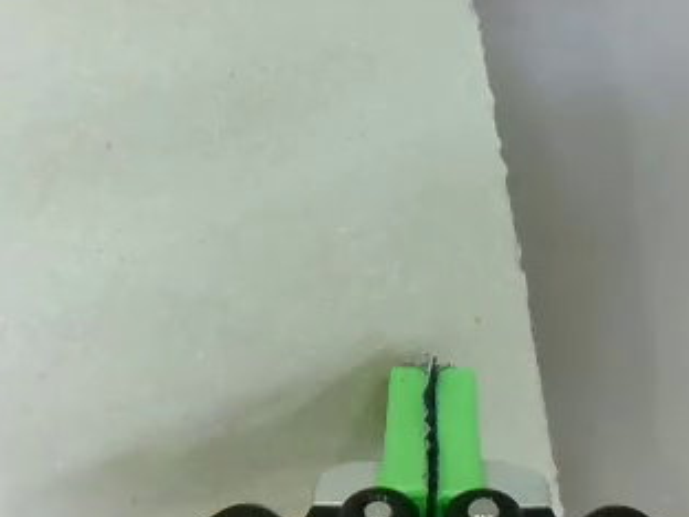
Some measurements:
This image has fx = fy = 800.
please estimate depth for the point at (396, 80)
(in centimeters) Roughly is fine. Reply in plain English.
It's roughly 13cm from the lens.
depth of the point at (670, 162)
(in centimeters) Roughly is fine. Reply in plain English.
20cm or so.
In this image, is the point at (573, 398) over 10cm away from the camera? Answer yes or no.
yes
The point at (171, 5) is how far from the camera? (in centimeters) Roughly is fine. Reply in plain English.
That's 12cm.
